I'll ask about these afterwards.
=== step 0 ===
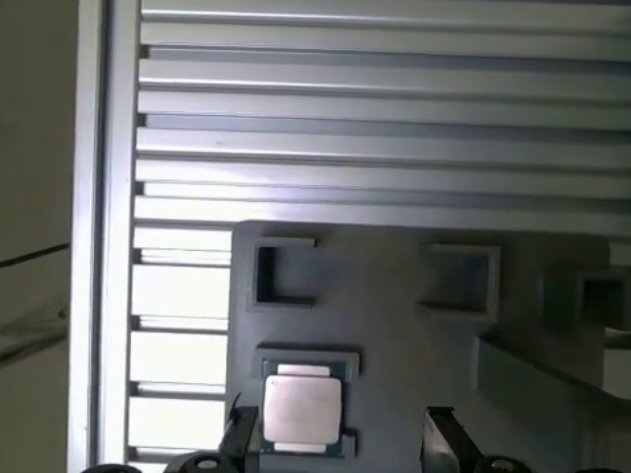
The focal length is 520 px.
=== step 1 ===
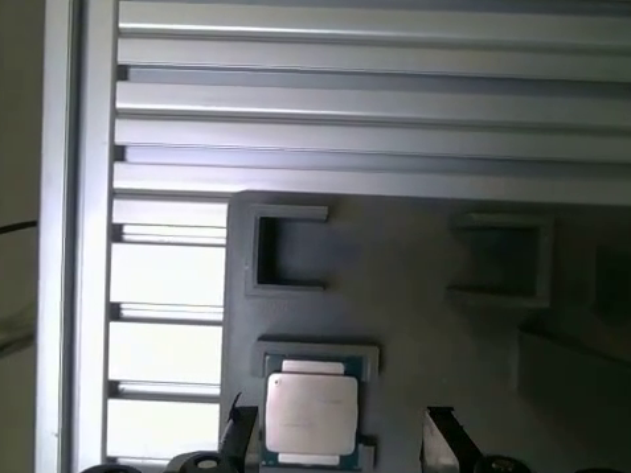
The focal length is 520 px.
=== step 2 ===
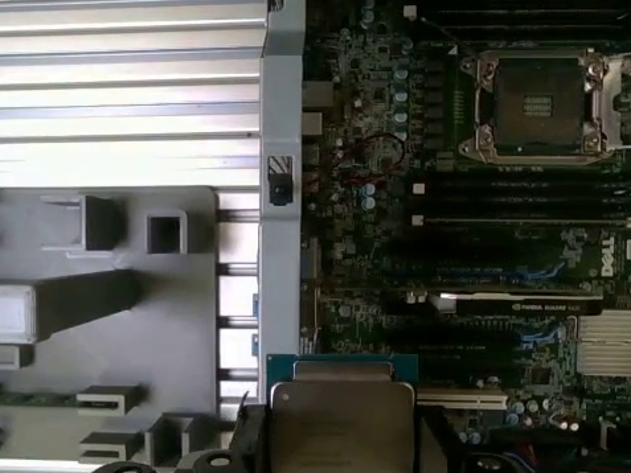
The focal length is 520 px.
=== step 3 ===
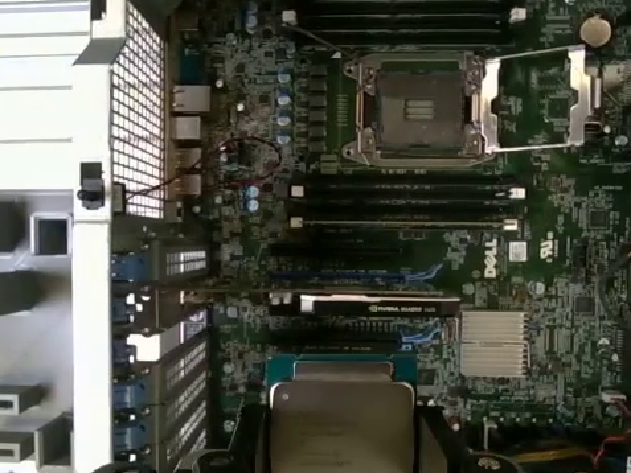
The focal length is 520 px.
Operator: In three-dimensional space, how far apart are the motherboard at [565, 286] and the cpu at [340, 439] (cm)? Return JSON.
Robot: {"result_cm": 26.5}
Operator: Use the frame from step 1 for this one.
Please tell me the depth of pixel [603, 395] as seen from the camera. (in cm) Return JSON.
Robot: {"result_cm": 18.0}
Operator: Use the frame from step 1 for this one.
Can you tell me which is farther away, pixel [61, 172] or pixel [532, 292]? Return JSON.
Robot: {"result": "pixel [61, 172]"}
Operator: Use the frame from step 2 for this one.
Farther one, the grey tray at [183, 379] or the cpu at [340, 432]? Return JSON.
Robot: {"result": "grey tray"}
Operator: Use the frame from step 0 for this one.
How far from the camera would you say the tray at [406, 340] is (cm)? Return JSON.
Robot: {"result_cm": 29.9}
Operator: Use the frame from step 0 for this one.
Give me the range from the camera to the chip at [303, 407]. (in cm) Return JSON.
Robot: {"result_cm": 28.2}
